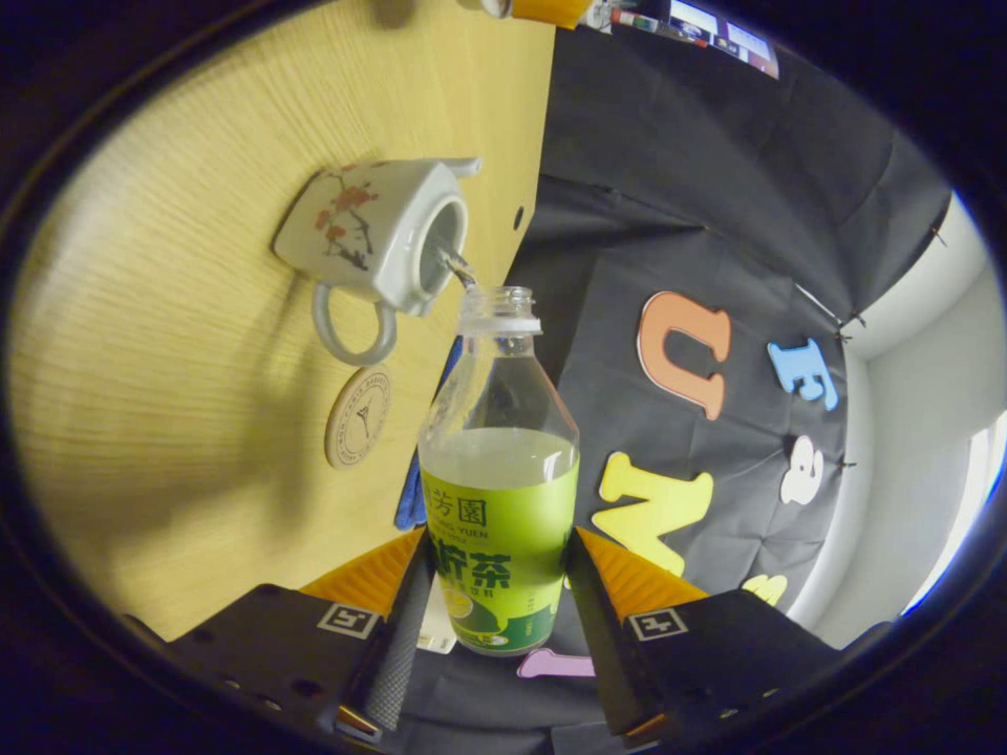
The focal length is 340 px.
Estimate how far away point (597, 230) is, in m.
0.89
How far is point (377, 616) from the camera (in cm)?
6.4
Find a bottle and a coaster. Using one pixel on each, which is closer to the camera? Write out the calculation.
Bottle: pixel (497, 447), depth ~ 10.7 cm
Coaster: pixel (358, 415), depth ~ 26.1 cm
Compare the depths: 10.7 < 26.1
Answer: bottle
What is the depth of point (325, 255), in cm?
10.8
